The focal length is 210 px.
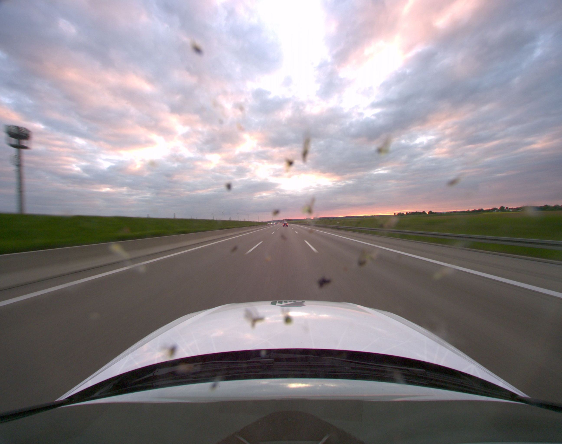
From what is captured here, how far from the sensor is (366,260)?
7.84m

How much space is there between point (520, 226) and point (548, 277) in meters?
7.60

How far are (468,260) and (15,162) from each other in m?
110

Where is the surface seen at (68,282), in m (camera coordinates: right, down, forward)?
(-5.78, 1.63, 5.61)

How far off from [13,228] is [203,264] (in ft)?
103

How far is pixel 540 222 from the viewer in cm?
985

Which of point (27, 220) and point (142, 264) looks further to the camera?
point (27, 220)

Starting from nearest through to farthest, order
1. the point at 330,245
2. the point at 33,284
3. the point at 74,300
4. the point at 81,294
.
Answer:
the point at 74,300 → the point at 81,294 → the point at 33,284 → the point at 330,245

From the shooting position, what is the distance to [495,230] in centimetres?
1150

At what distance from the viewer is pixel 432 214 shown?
18.0 meters

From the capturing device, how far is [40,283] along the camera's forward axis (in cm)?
559

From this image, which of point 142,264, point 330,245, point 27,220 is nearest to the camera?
point 142,264

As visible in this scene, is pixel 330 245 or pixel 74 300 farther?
pixel 330 245

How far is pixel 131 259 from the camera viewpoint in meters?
9.06

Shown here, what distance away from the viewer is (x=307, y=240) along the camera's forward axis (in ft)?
54.2

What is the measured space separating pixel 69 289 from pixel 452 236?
1531cm

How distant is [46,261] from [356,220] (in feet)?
121

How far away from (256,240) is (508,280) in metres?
14.9

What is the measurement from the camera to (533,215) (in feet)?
35.1

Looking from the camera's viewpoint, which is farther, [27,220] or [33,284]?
[27,220]

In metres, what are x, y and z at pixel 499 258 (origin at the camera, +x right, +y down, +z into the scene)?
(7.71, 1.35, 7.58)

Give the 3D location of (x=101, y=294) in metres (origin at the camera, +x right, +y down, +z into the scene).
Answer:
(-4.04, 1.59, 4.64)

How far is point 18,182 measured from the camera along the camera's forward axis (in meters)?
65.6
